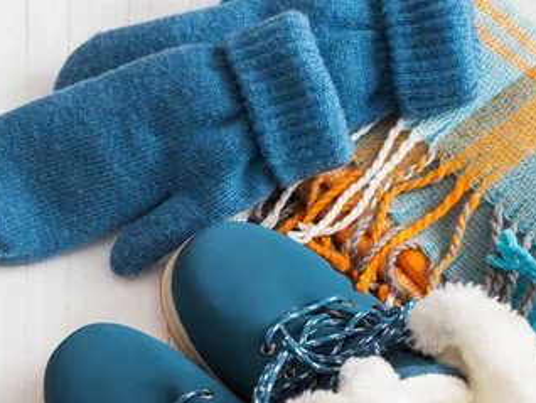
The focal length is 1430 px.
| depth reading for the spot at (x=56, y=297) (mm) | 862 |
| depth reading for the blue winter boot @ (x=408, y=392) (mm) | 734 |
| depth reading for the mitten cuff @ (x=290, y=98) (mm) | 816 |
